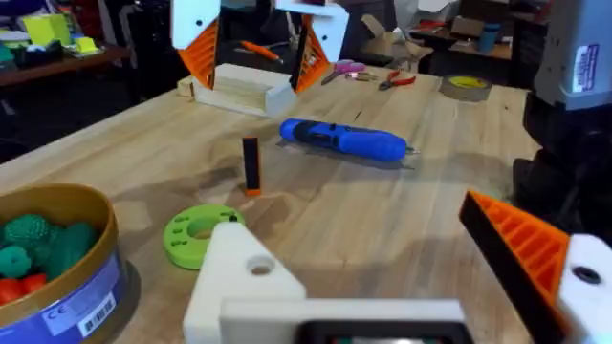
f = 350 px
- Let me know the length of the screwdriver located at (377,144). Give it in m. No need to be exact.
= 0.23
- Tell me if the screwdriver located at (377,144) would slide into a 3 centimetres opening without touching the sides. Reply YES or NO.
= NO
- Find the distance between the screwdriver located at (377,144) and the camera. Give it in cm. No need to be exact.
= 52
